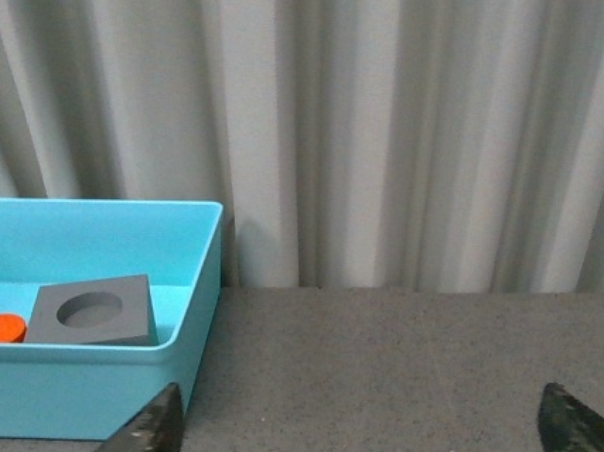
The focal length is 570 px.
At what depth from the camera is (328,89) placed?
56.6cm

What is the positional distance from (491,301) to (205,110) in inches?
14.34

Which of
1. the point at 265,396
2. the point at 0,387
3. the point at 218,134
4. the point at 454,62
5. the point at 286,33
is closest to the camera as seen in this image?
the point at 0,387

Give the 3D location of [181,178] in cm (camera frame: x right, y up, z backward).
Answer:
(-12.6, 4.9, -59.8)

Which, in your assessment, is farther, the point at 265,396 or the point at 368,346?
the point at 368,346

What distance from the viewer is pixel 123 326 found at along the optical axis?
42.0 centimetres

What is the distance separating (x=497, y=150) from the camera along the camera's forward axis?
55.3cm

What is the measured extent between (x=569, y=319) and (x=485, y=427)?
199 millimetres

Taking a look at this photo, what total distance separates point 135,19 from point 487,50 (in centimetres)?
32.0

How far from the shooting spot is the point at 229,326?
21.89 inches

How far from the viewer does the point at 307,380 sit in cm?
48.5

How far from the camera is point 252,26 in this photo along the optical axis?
19.95 inches

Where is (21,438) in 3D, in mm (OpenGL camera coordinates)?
(-218, -165, -423)

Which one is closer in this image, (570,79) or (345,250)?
(570,79)

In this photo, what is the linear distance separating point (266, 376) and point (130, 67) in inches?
12.22

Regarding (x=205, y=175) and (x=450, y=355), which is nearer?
(x=450, y=355)

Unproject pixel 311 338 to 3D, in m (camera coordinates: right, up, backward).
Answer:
(0.010, -0.109, -0.541)

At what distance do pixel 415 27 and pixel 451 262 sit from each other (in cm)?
25.1

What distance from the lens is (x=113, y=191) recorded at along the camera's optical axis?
619 millimetres

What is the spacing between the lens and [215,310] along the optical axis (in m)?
0.584

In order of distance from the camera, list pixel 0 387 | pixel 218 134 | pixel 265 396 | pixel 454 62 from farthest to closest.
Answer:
pixel 218 134 > pixel 454 62 > pixel 265 396 > pixel 0 387

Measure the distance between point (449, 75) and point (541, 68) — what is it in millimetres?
84

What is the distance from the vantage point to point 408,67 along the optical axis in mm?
538
